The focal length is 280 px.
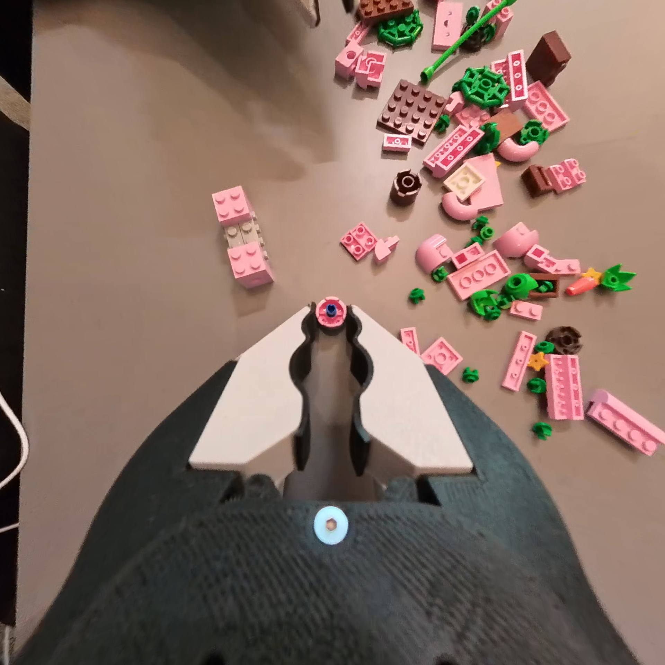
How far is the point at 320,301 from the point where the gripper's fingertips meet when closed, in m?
0.009

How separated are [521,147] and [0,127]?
0.311 m

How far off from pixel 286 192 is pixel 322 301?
0.246 ft

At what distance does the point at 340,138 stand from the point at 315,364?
138 mm

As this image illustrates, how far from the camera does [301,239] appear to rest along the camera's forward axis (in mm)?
163

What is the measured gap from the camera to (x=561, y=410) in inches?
5.54

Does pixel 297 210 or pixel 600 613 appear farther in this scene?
pixel 297 210

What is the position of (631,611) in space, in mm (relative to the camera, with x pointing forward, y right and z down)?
(134, 143, 134)

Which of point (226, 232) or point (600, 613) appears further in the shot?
point (226, 232)

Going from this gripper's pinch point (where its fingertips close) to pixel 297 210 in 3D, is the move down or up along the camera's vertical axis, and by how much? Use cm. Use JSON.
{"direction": "up", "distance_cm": 5.8}

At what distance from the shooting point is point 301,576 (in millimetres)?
44

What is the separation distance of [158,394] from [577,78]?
1.029ft

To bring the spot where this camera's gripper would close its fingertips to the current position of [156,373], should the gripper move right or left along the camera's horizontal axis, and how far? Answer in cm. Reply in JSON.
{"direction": "left", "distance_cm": 9.7}

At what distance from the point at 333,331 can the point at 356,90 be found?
0.153 metres

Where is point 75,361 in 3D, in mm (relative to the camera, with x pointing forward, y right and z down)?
(155, -143, 16)

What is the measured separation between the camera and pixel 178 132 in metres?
0.173

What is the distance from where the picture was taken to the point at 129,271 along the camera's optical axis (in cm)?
16.2

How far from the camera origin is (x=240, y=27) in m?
0.182

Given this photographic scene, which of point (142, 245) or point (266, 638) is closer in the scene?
point (266, 638)

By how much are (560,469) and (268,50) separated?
29.9 cm

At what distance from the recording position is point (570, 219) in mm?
162

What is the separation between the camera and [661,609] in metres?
0.134

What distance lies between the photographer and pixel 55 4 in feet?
0.611

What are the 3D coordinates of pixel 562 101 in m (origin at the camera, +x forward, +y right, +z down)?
(0.171, 0.141, -0.142)

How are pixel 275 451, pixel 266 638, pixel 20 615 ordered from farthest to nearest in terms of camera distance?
pixel 20 615
pixel 275 451
pixel 266 638

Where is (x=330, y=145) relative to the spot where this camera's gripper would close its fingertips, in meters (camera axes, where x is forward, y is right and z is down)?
(0.018, -0.001, -0.099)

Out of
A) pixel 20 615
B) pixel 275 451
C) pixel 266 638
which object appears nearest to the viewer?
pixel 266 638
